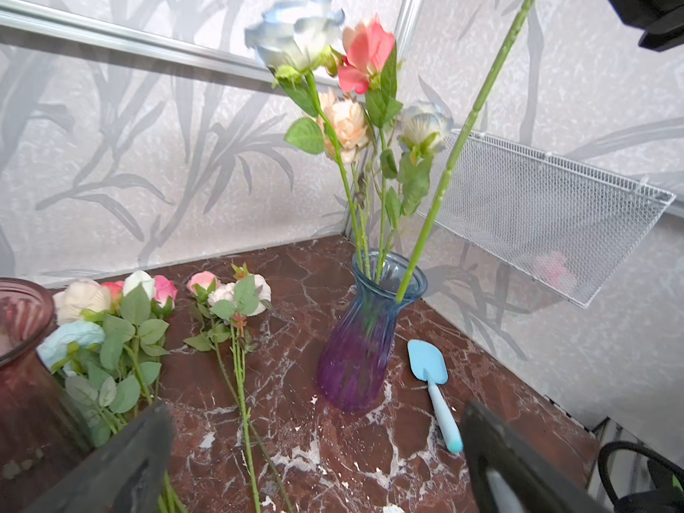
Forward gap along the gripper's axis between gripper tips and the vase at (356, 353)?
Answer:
24.3 cm
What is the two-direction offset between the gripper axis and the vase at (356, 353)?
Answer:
Right by 6.1 cm / down by 21.6 cm
